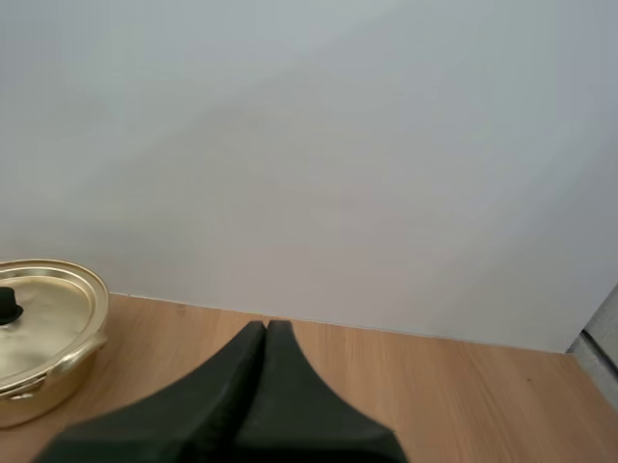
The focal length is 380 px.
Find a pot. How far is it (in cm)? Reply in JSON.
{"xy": [44, 337], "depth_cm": 32.6}
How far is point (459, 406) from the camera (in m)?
0.420
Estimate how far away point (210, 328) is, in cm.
46.0
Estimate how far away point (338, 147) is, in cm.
37.4
